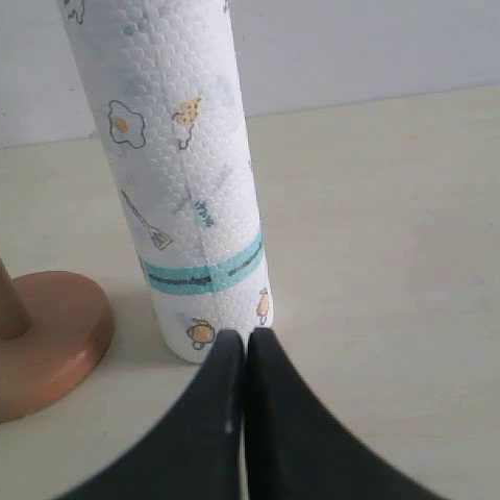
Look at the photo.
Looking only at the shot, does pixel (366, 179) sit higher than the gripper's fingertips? Yes.
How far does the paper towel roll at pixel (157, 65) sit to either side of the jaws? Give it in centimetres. 4.0cm to the left to line up with the paper towel roll at pixel (157, 65).
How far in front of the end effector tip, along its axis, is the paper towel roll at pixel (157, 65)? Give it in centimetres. 14.7cm ahead.
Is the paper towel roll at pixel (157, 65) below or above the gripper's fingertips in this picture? In the picture, the paper towel roll at pixel (157, 65) is above the gripper's fingertips.
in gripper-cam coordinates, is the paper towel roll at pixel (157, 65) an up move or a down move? Move up in the image.
